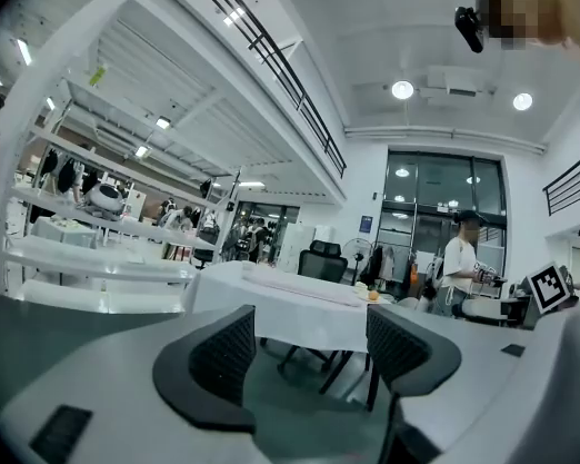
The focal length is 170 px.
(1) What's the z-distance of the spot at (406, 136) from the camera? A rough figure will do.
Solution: Approx. 3.7 m
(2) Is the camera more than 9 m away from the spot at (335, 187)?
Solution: No
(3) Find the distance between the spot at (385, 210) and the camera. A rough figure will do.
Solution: Approx. 4.2 m
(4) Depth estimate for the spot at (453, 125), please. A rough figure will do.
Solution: Approx. 2.8 m
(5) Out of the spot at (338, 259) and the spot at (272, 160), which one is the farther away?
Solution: The spot at (272, 160)
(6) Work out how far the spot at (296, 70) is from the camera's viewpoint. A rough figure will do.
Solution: Approx. 2.5 m
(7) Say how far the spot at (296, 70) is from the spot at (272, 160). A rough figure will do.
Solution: Approx. 2.0 m
